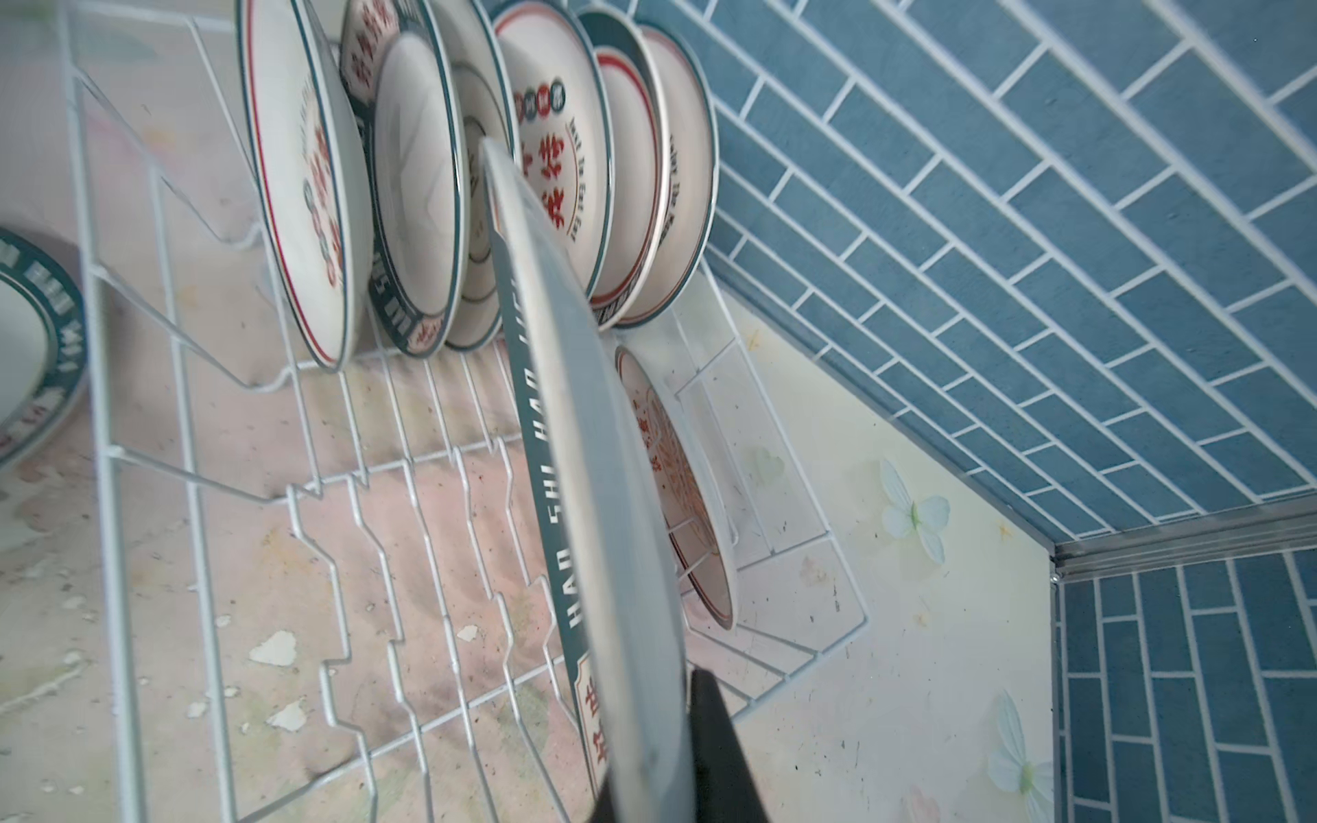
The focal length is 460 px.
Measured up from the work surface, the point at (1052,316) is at 176 mm.
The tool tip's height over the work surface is 255 mm.
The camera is 354 mm above the work surface.
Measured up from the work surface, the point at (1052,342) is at 159 mm.
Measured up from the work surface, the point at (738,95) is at 145 mm.
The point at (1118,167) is 273 mm above the work surface.
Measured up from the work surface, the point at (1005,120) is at 250 mm.
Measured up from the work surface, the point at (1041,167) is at 245 mm.
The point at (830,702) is 0 mm above the work surface.
